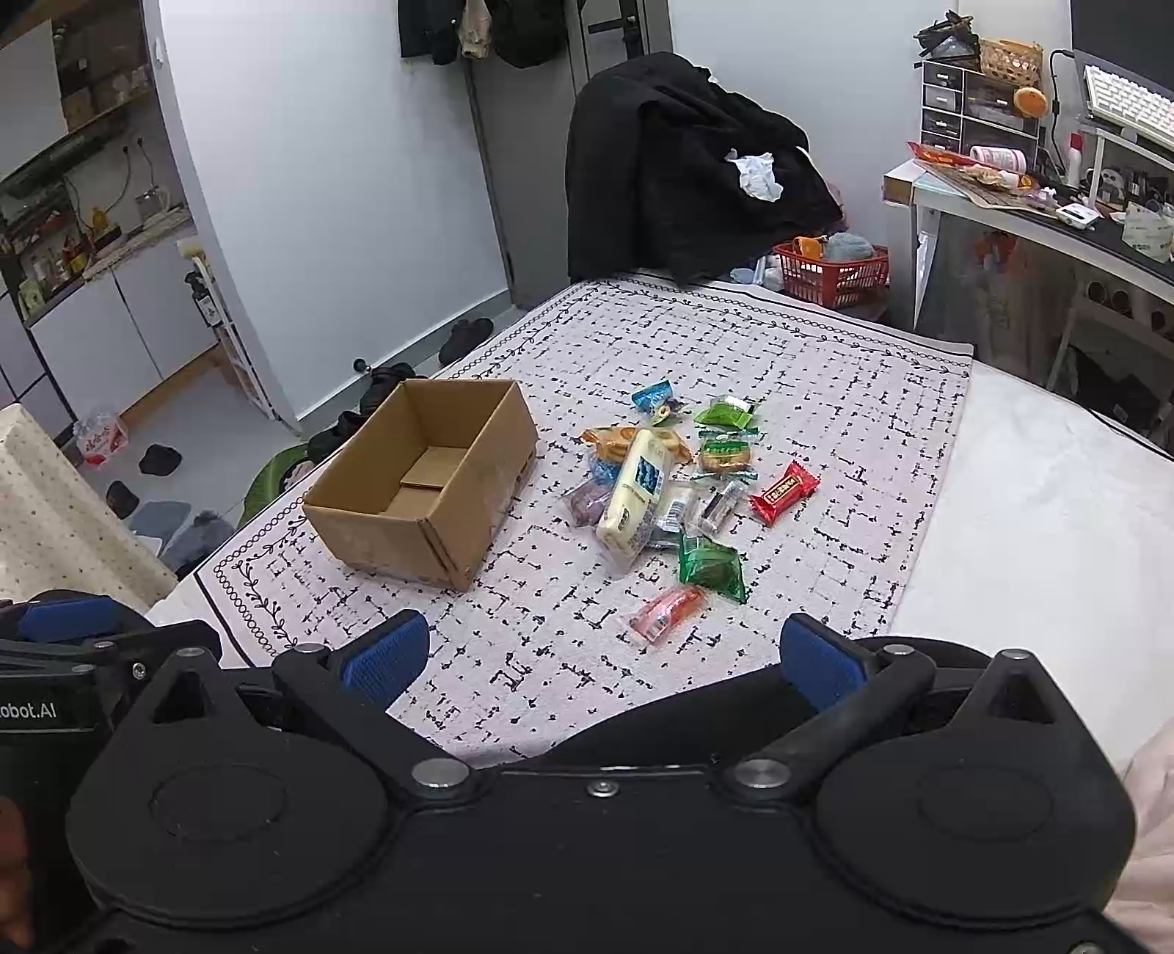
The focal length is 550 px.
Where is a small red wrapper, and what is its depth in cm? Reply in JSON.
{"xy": [797, 485], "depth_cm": 47.1}
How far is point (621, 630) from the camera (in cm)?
40.9
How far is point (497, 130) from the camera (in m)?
1.469
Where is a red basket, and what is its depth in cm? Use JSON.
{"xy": [825, 282], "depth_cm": 72.6}
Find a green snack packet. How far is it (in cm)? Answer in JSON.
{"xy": [711, 564], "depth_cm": 40.7}
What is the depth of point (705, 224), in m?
0.805
